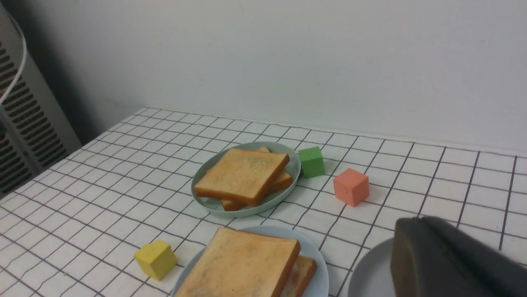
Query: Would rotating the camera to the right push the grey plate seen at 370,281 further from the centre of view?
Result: no
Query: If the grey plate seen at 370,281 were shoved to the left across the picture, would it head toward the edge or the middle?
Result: the middle
